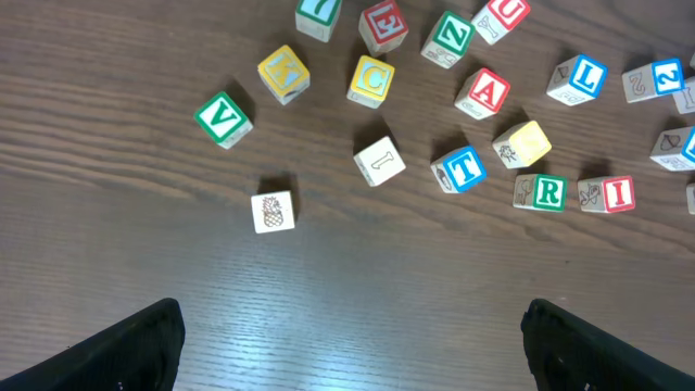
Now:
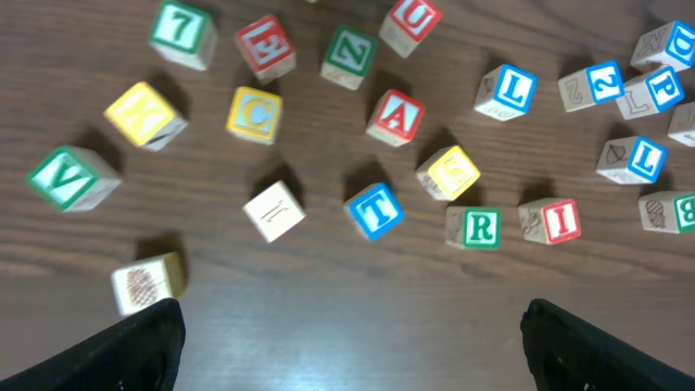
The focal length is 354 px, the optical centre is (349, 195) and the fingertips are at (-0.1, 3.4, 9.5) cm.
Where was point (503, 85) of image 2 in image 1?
[578, 72]
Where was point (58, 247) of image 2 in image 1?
[200, 177]
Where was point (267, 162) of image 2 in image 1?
[370, 122]
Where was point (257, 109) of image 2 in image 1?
[375, 75]
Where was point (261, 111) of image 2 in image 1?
[377, 77]
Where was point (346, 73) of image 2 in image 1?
[447, 52]
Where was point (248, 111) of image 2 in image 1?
[367, 76]
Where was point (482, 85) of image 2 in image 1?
[556, 73]
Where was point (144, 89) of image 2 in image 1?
[288, 50]
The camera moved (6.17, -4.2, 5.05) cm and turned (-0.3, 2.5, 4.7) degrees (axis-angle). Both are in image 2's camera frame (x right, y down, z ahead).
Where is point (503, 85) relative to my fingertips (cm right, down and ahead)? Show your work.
In image 1: (578, 72)
Lens distortion: small
Corrected for the turn = (578, 72) rotated by (0.3, -2.5, -4.7) degrees = (547, 56)
Disparity in x = 547 - 503 = 44 px
Pixels from centre = 547 - 349 = 198 px
Depth = (focal length * move right - pixels from centre * move ahead) / disparity = (354 * 6.17 - 198 * 5.05) / 44 = (2184.18 - 999.9) / 44 = 1184.28 / 44 = 26.9 cm
Right of the camera ~ 11.7 cm
Down from the camera ~ -8.5 cm
From the fingertips = (right, down, depth) - fingertips = (11.7, -8.5, 26.9) - (-0.1, 3.4, 9.5) = (11.8, -11.9, 17.4) cm
Would closing now pinch that exact spot? no
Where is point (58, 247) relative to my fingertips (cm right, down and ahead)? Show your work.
In image 1: (200, 177)
Lens distortion: small
Corrected for the turn = (200, 177) rotated by (0.3, -2.5, -4.7) degrees = (180, 188)
Disparity in x = 180 - 58 = 122 px
Pixels from centre = 180 - 349 = -169 px
Depth = (focal length * move right - pixels from centre * move ahead) / disparity = (354 * 6.17 - (-169) * 5.05) / 122 = (2184.18 - (-853.45)) / 122 = 3037.63 / 122 = 24.9 cm
Right of the camera ~ -20.8 cm
Down from the camera ~ 3.6 cm
From the fingertips = (right, down, depth) - fingertips = (-20.8, 3.6, 24.9) - (-0.1, 3.4, 9.5) = (-20.7, 0.2, 15.4) cm
Would closing now pinch that exact spot? no
